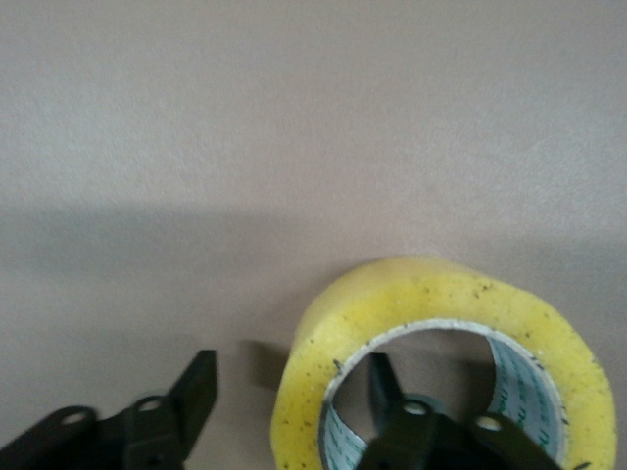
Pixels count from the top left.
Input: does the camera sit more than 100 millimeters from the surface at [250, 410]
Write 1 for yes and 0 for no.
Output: 1
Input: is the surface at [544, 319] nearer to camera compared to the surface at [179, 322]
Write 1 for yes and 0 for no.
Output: 1
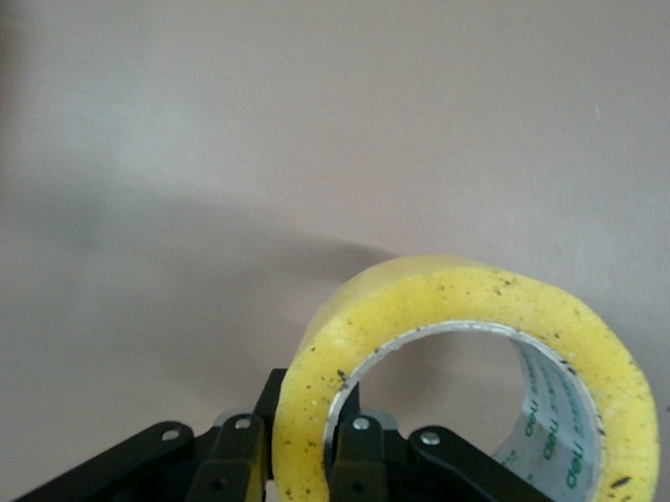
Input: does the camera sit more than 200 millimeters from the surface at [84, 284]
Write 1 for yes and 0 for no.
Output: 1
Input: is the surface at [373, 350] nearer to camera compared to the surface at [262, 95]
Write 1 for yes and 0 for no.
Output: 1
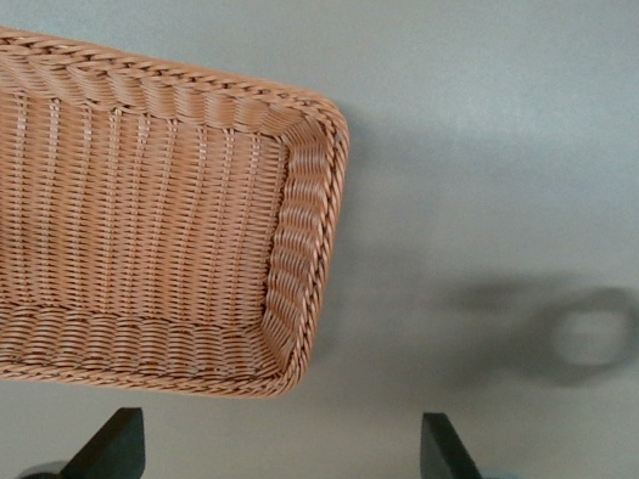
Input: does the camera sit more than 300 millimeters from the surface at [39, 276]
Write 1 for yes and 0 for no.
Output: 1
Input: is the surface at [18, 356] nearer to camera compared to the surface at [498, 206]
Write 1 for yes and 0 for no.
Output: 1
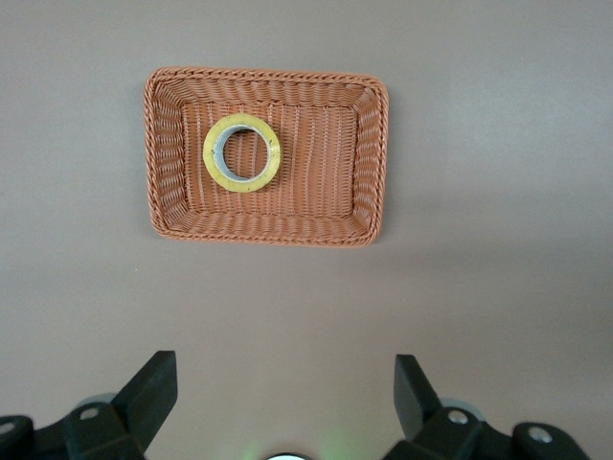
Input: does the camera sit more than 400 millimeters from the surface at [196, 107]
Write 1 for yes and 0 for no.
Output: 1
